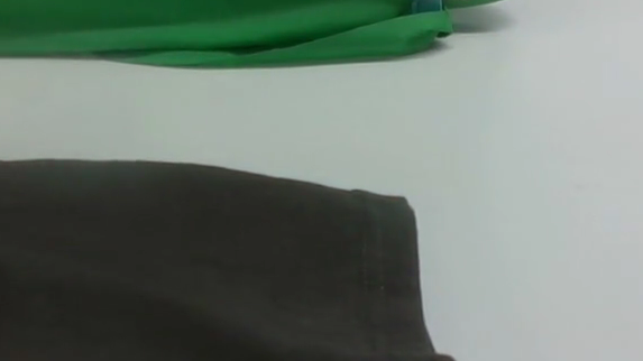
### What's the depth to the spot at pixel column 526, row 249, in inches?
18.0 in.

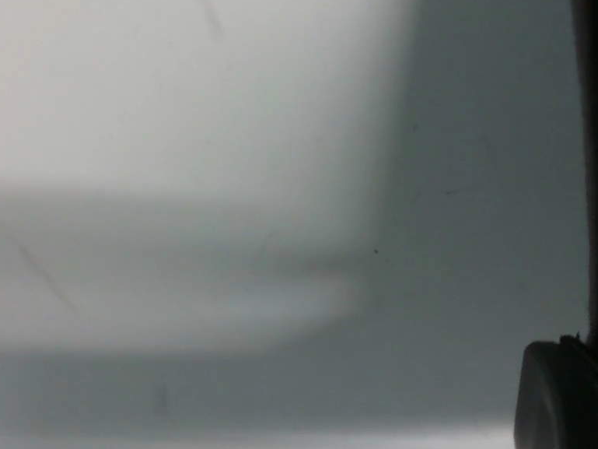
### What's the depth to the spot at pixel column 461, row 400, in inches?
7.6 in.

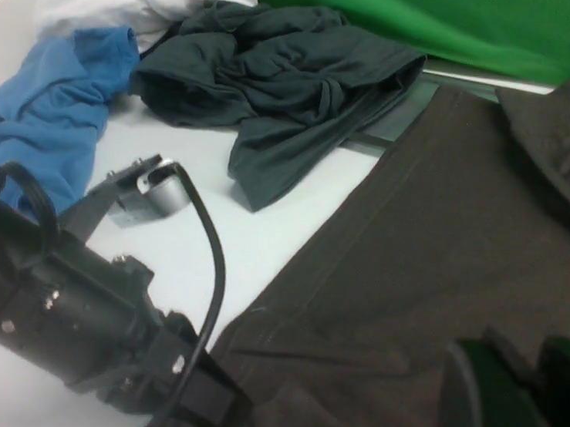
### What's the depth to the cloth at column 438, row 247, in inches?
19.3 in.

